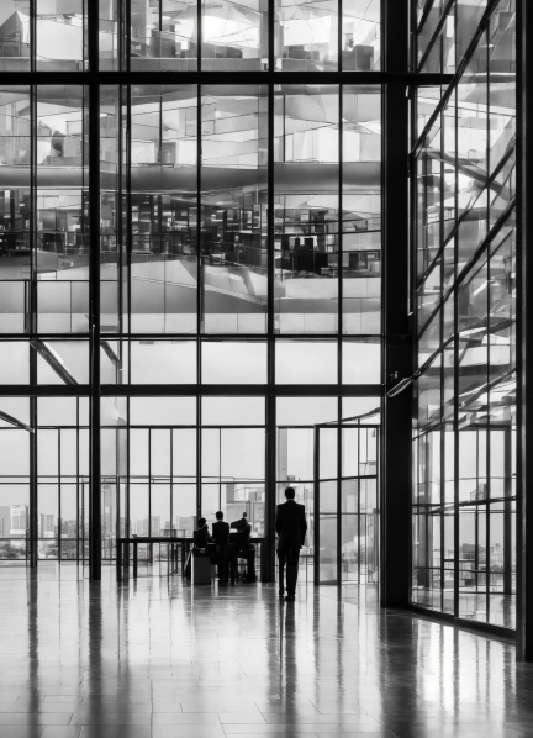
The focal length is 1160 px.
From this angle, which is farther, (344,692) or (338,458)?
(338,458)

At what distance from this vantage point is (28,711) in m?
7.86

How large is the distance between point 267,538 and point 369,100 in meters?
9.00

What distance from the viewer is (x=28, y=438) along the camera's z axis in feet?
93.0

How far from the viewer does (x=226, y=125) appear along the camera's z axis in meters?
23.6

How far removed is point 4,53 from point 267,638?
51.8 ft

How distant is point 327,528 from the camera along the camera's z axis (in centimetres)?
2321

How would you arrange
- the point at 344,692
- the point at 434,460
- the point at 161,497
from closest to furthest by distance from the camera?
the point at 344,692, the point at 434,460, the point at 161,497

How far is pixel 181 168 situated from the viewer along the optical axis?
2381cm

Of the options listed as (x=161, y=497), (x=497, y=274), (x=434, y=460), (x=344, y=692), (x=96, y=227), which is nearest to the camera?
(x=344, y=692)

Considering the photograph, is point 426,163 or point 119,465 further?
point 119,465

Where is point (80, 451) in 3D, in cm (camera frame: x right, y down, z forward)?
(-459, 203, 2854)

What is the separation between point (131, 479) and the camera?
27.3 m

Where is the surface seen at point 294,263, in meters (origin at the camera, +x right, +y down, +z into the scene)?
(0.56, -2.14, 23.55)

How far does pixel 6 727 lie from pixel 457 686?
11.9 ft

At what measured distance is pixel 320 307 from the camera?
23.4 metres

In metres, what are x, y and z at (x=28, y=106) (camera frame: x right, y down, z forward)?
(-4.92, -5.43, 23.99)

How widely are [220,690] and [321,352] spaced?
1533cm

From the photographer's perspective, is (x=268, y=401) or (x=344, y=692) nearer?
(x=344, y=692)

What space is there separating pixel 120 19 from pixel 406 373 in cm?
1025

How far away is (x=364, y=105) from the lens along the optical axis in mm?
23273

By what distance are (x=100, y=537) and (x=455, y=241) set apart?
10.4m

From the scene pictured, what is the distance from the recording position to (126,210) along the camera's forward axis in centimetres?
2364
